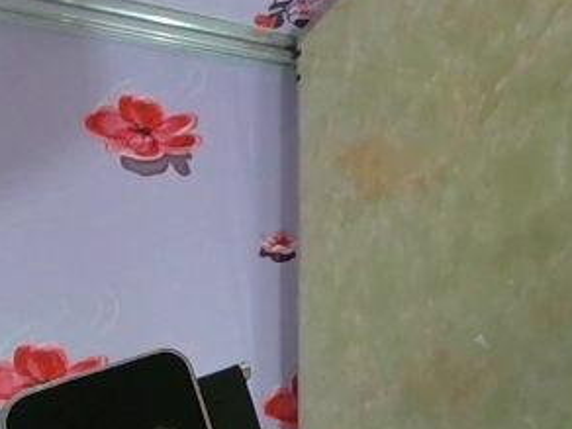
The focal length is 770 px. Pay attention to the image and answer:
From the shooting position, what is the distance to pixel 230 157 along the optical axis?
34.49 inches

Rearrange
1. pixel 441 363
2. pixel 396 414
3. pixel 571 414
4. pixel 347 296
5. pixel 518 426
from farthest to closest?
pixel 347 296, pixel 396 414, pixel 441 363, pixel 518 426, pixel 571 414

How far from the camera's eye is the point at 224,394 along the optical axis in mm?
189

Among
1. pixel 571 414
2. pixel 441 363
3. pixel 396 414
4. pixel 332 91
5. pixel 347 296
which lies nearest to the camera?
pixel 571 414

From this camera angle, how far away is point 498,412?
44.1 cm

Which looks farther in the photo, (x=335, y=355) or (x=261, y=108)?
(x=261, y=108)

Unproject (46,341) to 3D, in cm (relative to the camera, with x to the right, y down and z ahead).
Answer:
(-22.6, 12.3, 77.2)

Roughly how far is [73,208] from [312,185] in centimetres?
24.3

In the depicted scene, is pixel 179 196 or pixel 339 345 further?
pixel 179 196

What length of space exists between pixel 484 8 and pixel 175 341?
18.92 inches

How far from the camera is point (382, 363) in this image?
58.6cm

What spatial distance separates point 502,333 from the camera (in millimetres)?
446

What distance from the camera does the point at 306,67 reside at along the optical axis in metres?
0.804

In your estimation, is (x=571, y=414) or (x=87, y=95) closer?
(x=571, y=414)

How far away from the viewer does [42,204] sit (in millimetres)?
799

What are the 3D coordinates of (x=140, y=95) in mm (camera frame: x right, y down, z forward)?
(-153, -127, 855)

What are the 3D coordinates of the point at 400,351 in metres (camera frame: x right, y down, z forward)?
(0.085, 0.102, 0.561)

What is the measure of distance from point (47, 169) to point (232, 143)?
0.634 feet

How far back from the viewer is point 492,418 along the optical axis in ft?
1.464

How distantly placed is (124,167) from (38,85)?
4.56 inches

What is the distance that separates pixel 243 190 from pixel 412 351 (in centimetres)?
37.7

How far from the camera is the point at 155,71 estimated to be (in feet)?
2.842

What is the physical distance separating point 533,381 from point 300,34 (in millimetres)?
561
